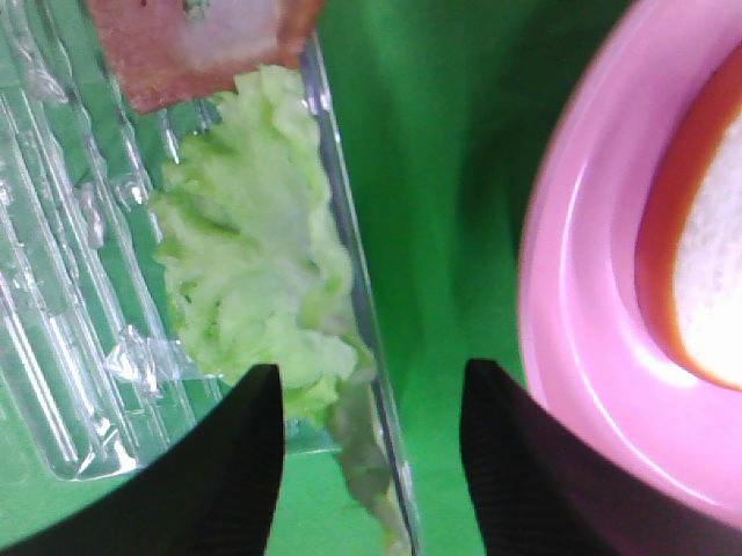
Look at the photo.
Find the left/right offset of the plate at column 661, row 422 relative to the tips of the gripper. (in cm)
right: 8.6
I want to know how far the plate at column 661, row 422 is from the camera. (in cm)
16.9
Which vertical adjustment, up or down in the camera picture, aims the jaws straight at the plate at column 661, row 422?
down
